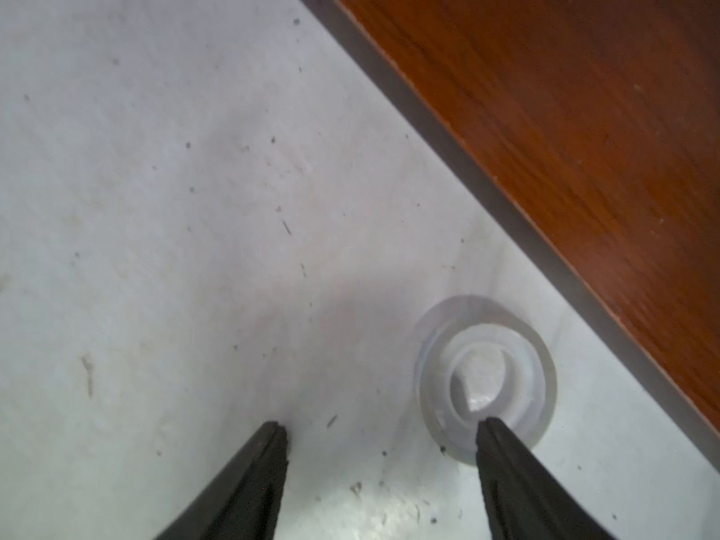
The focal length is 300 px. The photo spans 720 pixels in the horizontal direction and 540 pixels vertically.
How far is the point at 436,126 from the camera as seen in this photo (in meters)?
0.094

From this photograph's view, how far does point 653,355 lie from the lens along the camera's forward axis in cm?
9.2

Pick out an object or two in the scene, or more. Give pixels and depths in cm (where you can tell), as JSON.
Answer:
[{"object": "clear-whitish tape roll", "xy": [528, 374]}, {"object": "reddish-brown wooden board", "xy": [608, 140], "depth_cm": 9.2}]

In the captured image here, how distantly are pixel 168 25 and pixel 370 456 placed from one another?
5.90 inches

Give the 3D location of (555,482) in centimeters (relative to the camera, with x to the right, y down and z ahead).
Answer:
(4.4, 4.4, 6.6)

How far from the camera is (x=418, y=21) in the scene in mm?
90

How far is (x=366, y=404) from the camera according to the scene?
0.338 ft

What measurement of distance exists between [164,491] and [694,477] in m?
0.186

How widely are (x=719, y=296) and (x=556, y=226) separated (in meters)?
0.061

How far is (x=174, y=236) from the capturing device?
0.335ft

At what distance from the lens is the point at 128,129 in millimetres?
102

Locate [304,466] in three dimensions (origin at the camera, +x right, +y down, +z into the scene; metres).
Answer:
(-0.018, 0.060, 0.102)

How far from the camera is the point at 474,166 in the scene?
0.093m

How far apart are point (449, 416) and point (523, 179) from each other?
7.7cm

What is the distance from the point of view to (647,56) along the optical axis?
0.305 ft
